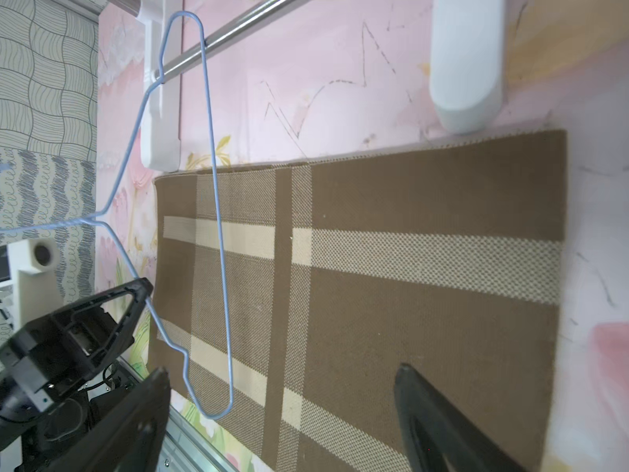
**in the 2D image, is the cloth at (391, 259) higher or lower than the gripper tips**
higher

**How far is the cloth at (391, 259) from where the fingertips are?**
133 mm

